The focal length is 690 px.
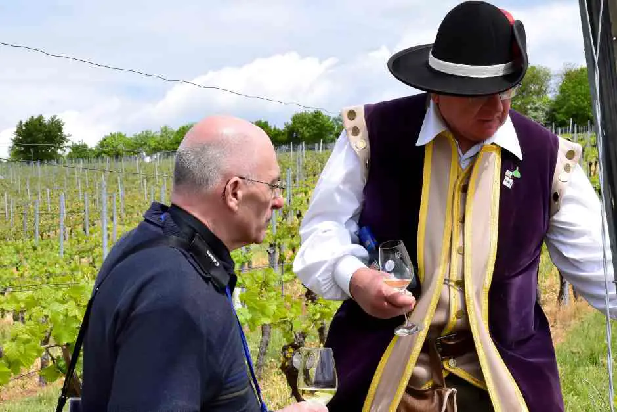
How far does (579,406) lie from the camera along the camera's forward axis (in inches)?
182

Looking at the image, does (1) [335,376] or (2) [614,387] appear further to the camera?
(2) [614,387]

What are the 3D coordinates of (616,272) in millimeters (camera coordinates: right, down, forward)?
(852, 184, 1916)

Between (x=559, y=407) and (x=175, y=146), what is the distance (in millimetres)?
75654

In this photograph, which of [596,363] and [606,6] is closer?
[606,6]

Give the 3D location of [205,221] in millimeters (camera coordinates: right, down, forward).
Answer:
(-229, 33, 1533)

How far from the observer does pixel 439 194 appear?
7.25ft

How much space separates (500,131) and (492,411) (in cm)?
88

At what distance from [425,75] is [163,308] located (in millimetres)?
1258

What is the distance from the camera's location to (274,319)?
17.8 ft

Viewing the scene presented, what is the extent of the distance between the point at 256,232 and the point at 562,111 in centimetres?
6738

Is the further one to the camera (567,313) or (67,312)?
(567,313)

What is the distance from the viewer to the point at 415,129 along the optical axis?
2287 millimetres

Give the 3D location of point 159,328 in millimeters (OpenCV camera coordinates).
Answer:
(-276, 225, 1276)

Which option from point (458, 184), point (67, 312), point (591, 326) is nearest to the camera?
point (458, 184)

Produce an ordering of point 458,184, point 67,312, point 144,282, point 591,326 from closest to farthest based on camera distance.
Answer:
point 144,282
point 458,184
point 67,312
point 591,326

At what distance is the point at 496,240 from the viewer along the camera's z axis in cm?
216

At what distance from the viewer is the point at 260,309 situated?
16.5 ft

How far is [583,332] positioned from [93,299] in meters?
6.52

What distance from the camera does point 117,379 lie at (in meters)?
1.28

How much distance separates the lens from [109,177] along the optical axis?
3153 cm

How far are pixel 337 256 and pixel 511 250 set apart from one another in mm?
546

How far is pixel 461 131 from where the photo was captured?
86.7 inches
